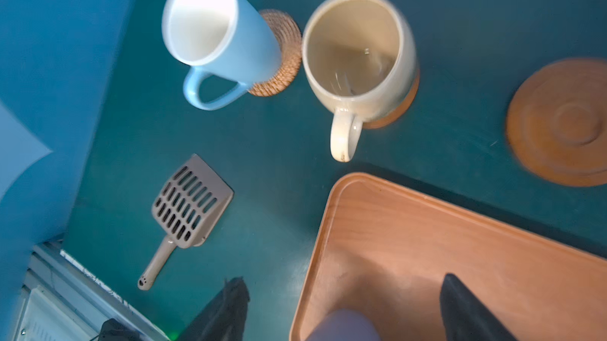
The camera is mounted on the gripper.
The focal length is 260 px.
How far apart are the fingertips and the rattan coaster located at column 582, row 112?
=> 0.279 m
Which direction along the image's vertical axis must the gripper shift to point at the tray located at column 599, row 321?
=> down
How far is the tray displaced sideways from the gripper fingers?
=> right 0.232 m
how far is the tray in front of gripper along the direction its pointing
=> 0.071 m
